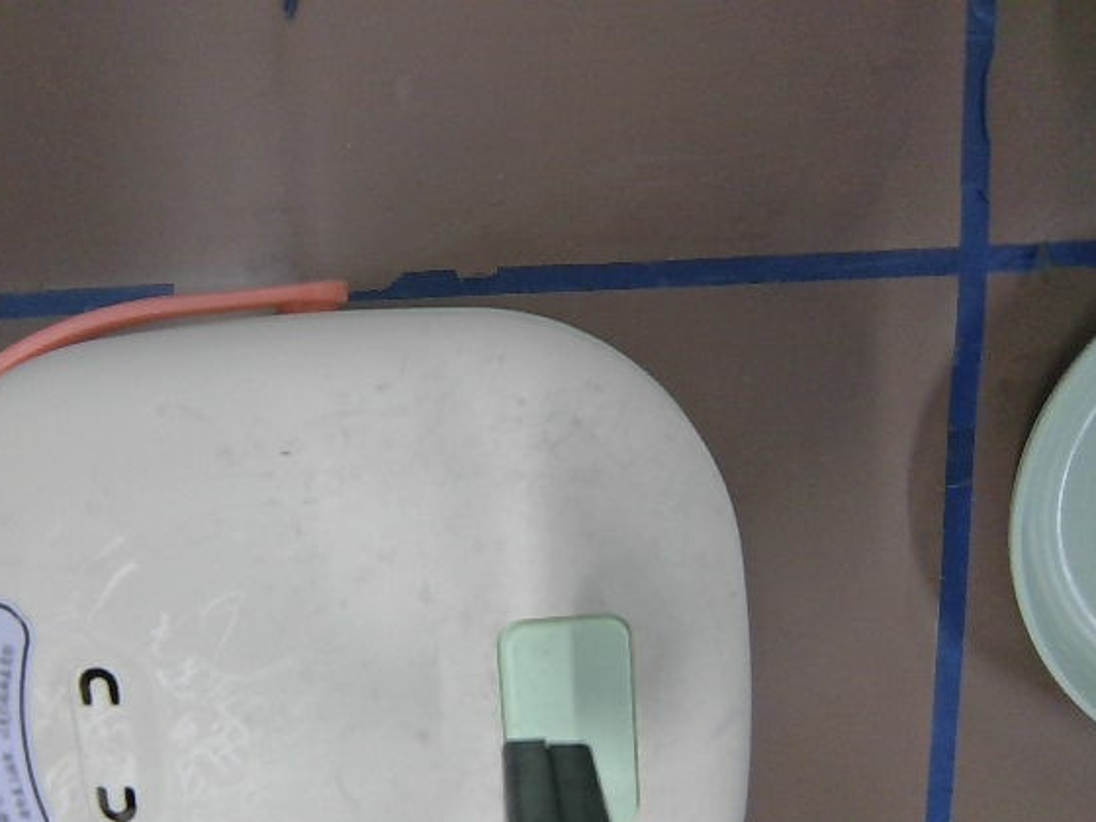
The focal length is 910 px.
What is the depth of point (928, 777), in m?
0.370
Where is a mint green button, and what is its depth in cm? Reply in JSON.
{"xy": [564, 666], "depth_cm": 17.7}
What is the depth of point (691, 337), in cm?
34.6
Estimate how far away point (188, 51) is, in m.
0.340
